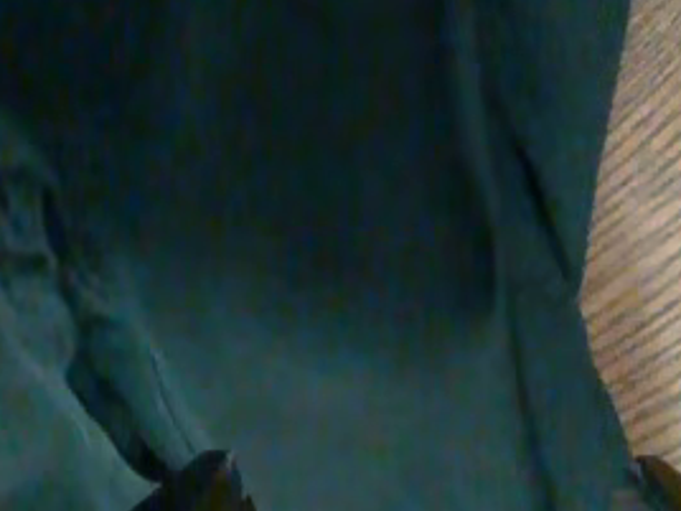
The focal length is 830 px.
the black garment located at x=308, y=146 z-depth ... 13.1 centimetres
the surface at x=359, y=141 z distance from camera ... 12.8 centimetres
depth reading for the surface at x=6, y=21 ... 14.1 centimetres
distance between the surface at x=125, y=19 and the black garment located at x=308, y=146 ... 3.6 centimetres
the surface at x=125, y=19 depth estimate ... 13.4 centimetres
